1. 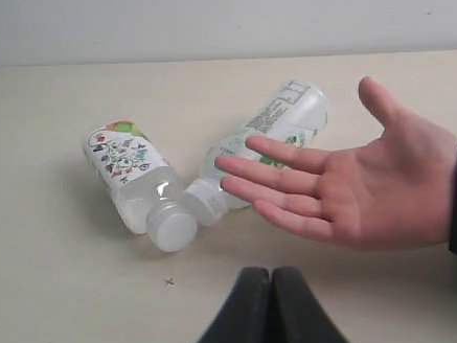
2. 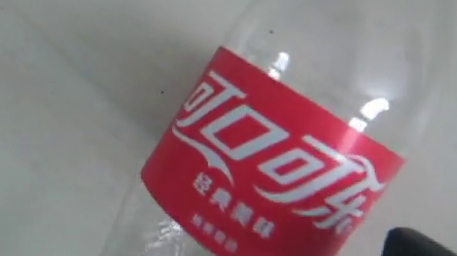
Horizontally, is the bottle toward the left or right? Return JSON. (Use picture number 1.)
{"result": "left"}
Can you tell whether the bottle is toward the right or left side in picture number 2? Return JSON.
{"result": "right"}
